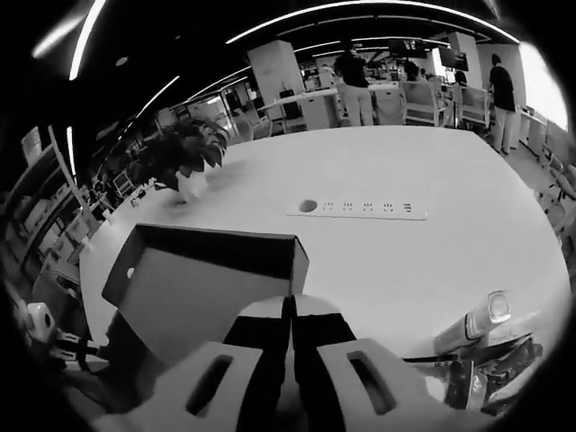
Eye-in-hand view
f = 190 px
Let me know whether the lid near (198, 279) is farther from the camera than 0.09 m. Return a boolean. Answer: True
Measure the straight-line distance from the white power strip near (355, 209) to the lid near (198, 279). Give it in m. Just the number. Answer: 0.304
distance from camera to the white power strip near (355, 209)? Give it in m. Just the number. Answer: 0.361
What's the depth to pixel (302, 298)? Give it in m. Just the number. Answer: 0.103
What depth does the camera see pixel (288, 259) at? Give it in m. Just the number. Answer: 0.163
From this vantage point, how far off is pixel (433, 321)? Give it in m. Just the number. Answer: 0.158
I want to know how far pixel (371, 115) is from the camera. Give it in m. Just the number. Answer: 2.165
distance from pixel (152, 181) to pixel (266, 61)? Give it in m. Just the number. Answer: 4.800
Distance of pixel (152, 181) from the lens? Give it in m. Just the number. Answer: 1.194
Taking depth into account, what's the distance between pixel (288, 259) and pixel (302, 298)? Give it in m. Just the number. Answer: 0.062
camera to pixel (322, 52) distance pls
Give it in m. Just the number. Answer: 4.083
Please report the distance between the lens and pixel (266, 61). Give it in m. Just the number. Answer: 3.962
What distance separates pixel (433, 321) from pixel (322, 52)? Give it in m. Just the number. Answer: 6.331
